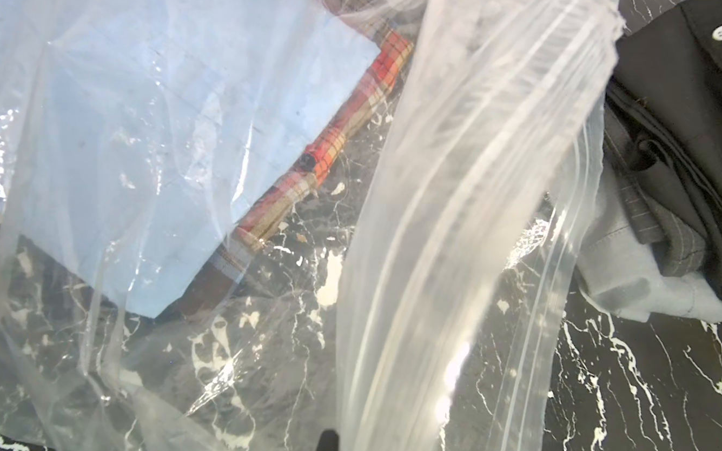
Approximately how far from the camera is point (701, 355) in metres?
0.36

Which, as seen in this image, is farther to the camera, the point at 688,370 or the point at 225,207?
the point at 688,370

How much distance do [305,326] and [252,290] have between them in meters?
0.04

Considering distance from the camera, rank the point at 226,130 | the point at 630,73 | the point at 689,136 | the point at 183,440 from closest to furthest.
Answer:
the point at 183,440, the point at 226,130, the point at 689,136, the point at 630,73

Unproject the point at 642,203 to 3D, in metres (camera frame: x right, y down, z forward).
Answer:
(0.214, -0.015, 0.291)

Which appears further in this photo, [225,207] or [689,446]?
[689,446]

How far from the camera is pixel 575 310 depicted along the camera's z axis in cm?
33.2

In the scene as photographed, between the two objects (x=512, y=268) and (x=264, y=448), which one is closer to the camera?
(x=264, y=448)

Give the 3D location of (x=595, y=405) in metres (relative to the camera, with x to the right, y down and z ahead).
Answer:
(0.192, 0.140, 0.303)

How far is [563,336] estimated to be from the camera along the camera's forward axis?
31.9 centimetres

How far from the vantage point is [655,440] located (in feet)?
1.01

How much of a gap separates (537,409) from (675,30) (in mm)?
307

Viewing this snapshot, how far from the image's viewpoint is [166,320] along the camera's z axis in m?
0.23

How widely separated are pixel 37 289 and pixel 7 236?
3.7 cm

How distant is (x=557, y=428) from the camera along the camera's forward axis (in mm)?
286

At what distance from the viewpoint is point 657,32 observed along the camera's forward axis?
320 millimetres

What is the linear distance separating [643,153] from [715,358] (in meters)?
0.22

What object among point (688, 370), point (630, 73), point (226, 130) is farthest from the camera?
point (688, 370)

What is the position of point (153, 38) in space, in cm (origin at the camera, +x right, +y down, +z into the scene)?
(-13.6, -11.4, 23.6)

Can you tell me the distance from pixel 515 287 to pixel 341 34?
246 mm

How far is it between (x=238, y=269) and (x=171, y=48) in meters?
0.14

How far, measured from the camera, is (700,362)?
355 millimetres

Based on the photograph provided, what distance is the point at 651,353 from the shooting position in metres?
0.34
